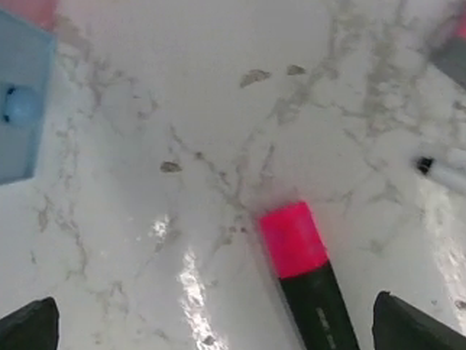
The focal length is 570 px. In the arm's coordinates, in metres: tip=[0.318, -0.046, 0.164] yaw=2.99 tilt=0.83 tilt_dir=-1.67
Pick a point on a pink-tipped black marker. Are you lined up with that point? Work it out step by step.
Pink-tipped black marker: pixel (290, 230)
Spot straight below the gripper: (234, 259)
Offset right in the picture ~ 0.028 m
Offset up in the picture ~ 0.015 m
Picture right, in the arm's axes = (cos(yaw), sin(yaw)) = (cos(2.99), sin(2.99)) = (-0.989, 0.151)
Picture up, in the arm's axes = (-sin(yaw), cos(yaw)) = (-0.151, -0.989)
Move = offset right * picture right + offset up * picture up = 0.028 * (-0.989, 0.151) + 0.015 * (-0.151, -0.989) = (-0.030, -0.011) m
New position = tip + move = (0.318, -0.046) + (-0.030, -0.011) = (0.288, -0.057) m
Length of the move = sqrt((-0.030)**2 + (-0.011)**2) = 0.032 m
Lined up (within 0.02 m)? 0.032 >= 0.02, so no
